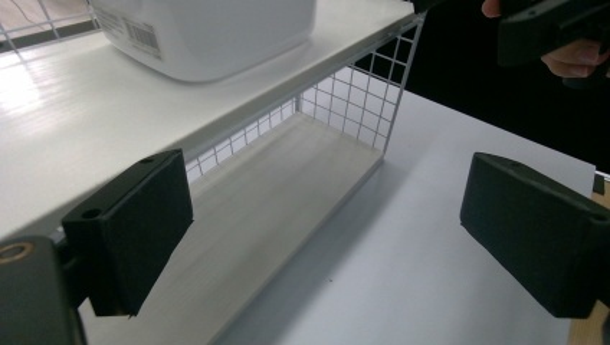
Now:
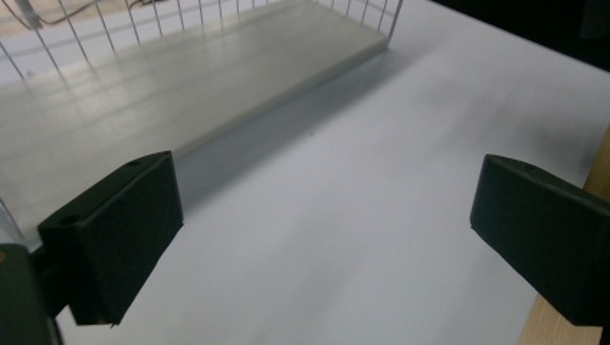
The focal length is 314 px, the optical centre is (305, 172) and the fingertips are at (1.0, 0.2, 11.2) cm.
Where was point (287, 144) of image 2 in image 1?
[311, 296]
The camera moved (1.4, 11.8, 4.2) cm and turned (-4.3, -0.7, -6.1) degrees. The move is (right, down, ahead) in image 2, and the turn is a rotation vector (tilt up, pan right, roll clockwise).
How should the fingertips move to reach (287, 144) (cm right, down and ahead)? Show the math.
Match in image 1: (311, 296)
Lens distortion: small
With the camera's turn undone = (311, 296) rotated by (4.3, 0.7, 6.1) degrees = (303, 270)
Shift in y = 270 - 144 = 126 px
Pixels from centre = 270 - 172 = 98 px
Depth = (focal length * move down - pixels from centre * move ahead) / shift = (314 * 11.8 - 98 * 4.2) / 126 = (3705.2 - 411.6) / 126 = 3293.6 / 126 = 26.1 cm
Right of the camera = (x - centre x) * depth / focal length = (287 - 305) * 26.1 / 314 = -1.5 cm
Down from the camera = (y - centre y) * depth / focal length = (144 - 172) * 26.1 / 314 = -2.3 cm
Offset = (right, down, depth) - fingertips = (-1.5, -2.3, 26.1) - (1.0, 0.2, 11.2) = (-2.5, -2.5, 14.9) cm
Would the fingertips close on that exact spot? no
